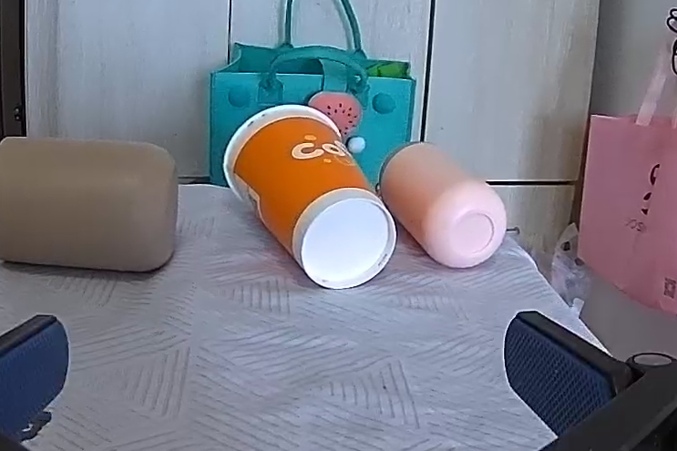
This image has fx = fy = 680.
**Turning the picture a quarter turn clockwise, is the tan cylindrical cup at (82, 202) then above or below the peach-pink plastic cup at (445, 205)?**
above

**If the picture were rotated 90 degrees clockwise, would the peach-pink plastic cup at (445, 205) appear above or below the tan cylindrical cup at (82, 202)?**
below

